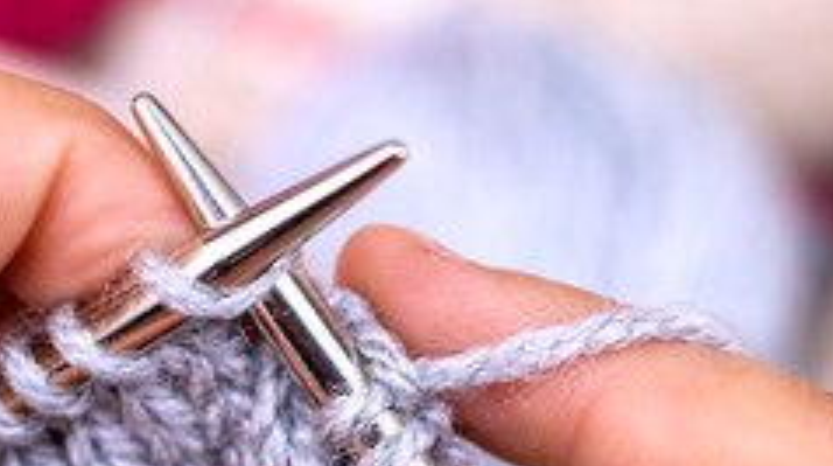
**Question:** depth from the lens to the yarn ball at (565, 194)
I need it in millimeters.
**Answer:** about 474 millimeters

